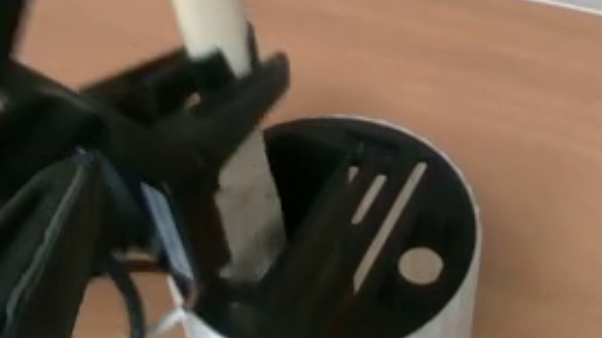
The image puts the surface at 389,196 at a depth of 348 mm.
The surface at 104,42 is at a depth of 829 mm.
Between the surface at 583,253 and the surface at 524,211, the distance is 59 mm.
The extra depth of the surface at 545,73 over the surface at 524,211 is 124 mm.
